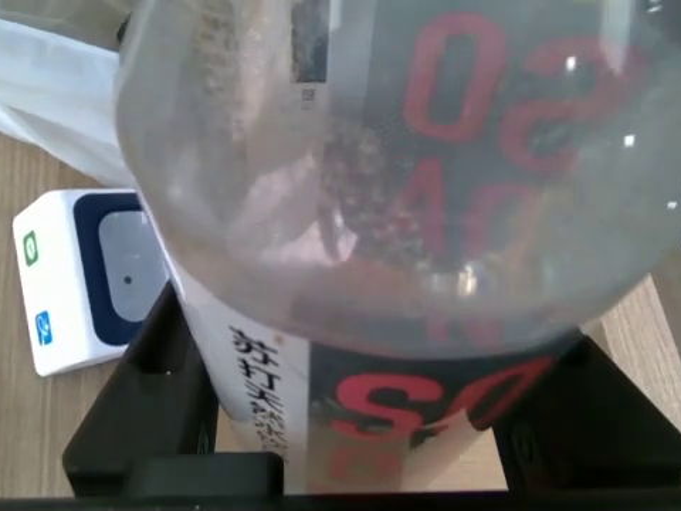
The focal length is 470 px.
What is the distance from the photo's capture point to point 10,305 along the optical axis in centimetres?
24.7

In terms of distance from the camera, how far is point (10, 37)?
193 millimetres

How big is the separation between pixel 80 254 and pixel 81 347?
0.158ft

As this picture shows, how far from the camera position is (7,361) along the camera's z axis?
0.782 ft

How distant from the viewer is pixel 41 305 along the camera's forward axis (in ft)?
0.775

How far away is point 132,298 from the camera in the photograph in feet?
0.790

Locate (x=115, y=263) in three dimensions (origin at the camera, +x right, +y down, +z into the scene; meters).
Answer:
(-0.123, 0.005, 0.241)

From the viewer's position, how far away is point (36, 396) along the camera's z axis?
0.800 feet

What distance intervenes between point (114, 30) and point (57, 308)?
24.0 cm

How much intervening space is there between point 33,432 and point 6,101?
0.177 meters

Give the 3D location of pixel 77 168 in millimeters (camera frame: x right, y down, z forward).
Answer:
(-161, -53, 266)

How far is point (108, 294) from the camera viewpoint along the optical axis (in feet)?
0.768

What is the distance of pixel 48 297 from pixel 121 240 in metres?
0.048

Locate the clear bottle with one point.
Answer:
(416, 213)

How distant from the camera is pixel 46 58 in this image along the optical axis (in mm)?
203
